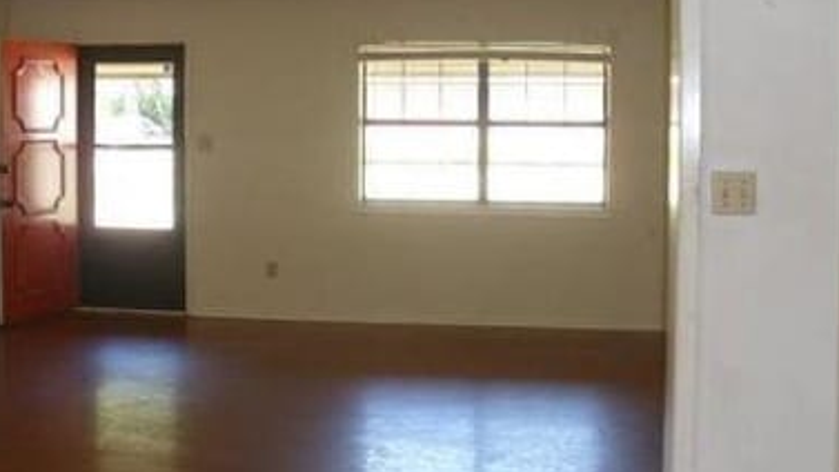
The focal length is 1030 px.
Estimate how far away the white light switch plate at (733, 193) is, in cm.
260.2
